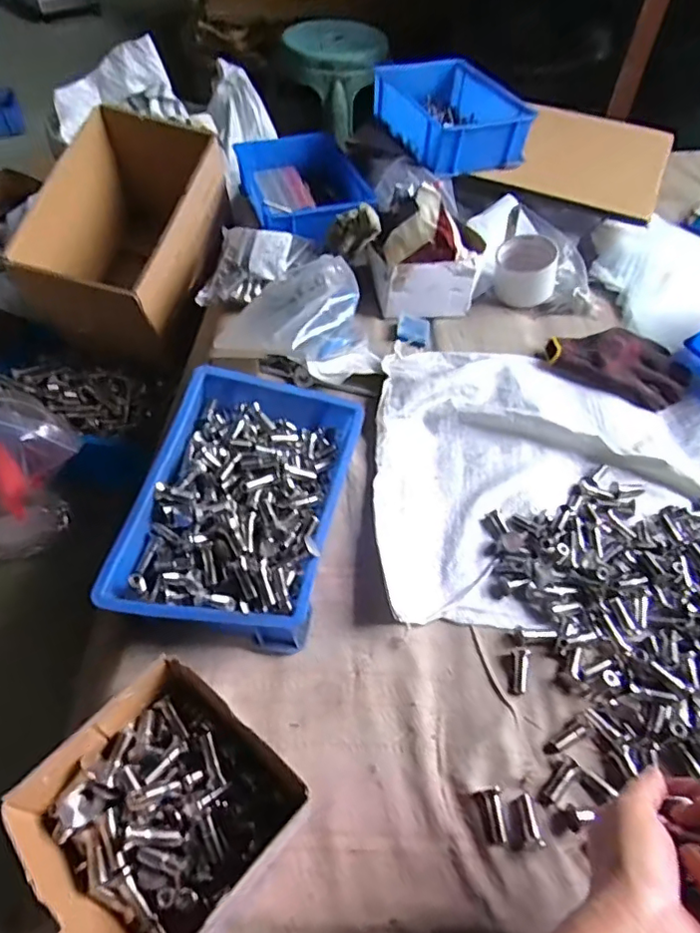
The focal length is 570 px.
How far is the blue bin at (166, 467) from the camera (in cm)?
53.7
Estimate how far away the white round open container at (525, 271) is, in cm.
79.1
